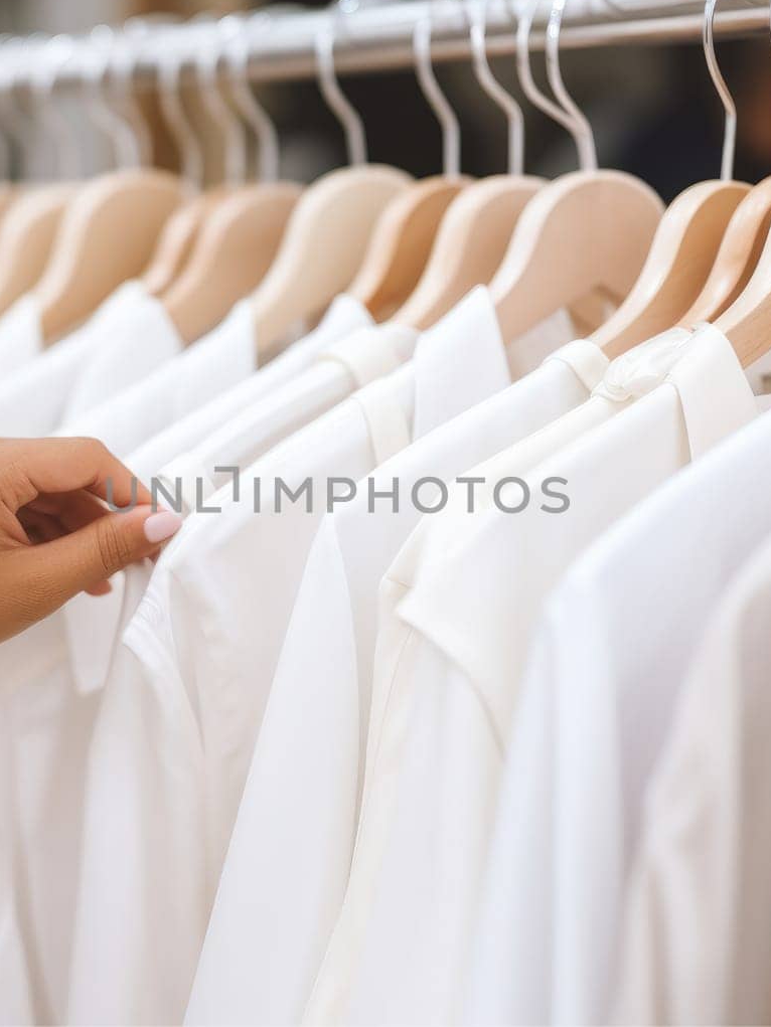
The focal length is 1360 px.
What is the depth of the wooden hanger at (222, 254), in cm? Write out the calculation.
Edge pixels: (281, 182), (185, 346)
Actual size ≈ 13.2 cm
Apparent size = √((281 - 185)² + (346 - 182)²) = 190 px
Depth = focal length × actual size / apparent size = 1360 × 13.2 / 190 = 94.5 cm
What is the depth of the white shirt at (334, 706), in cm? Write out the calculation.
Edge pixels: (562, 350), (245, 1022)
Actual size ≈ 32.0 cm
Apparent size = √((562 - 245)² + (1022 - 350)²) = 743 px
Depth = focal length × actual size / apparent size = 1360 × 32.0 / 743 = 58.6 cm
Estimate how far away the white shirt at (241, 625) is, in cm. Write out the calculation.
Edge pixels: (471, 294), (98, 1025)
Actual size ≈ 39.1 cm
Apparent size = √((471 - 98)² + (1025 - 294)²) = 821 px
Depth = focal length × actual size / apparent size = 1360 × 39.1 / 821 = 64.8 cm
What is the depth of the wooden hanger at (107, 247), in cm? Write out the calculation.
Edge pixels: (147, 168), (44, 345)
Actual size ≈ 15.3 cm
Apparent size = √((147 - 44)² + (345 - 168)²) = 205 px
Depth = focal length × actual size / apparent size = 1360 × 15.3 / 205 = 101.5 cm
